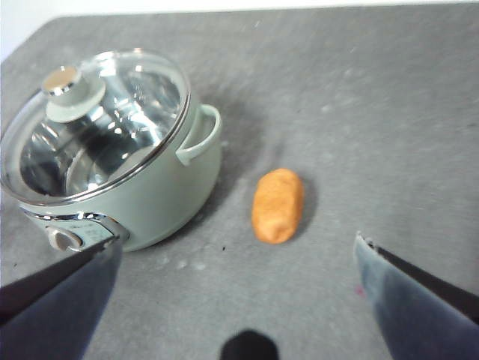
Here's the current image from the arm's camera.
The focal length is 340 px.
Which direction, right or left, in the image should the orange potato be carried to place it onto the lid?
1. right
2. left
2
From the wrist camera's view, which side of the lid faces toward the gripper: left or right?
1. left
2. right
2
